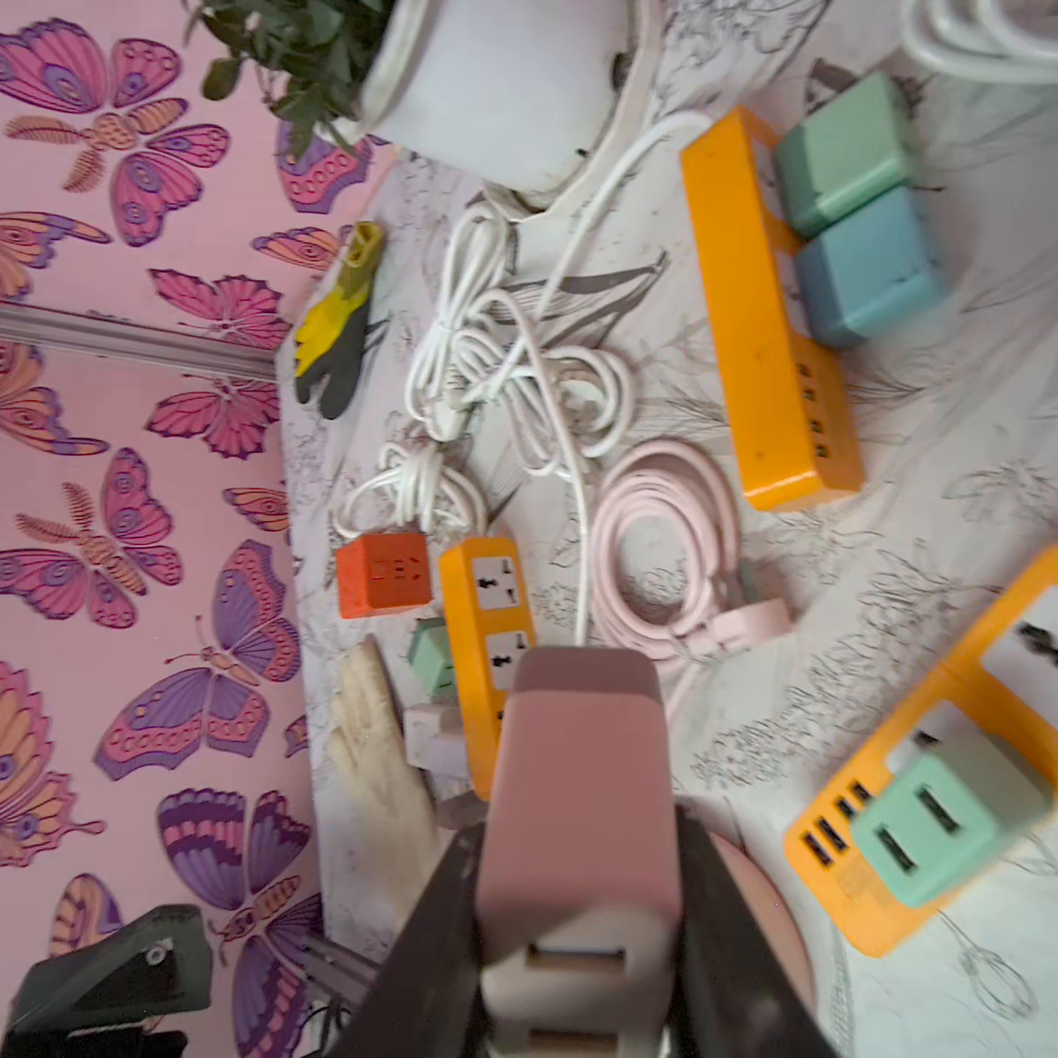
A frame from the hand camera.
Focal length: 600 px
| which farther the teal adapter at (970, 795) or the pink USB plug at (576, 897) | the teal adapter |
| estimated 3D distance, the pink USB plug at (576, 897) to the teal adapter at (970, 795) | 6 in |
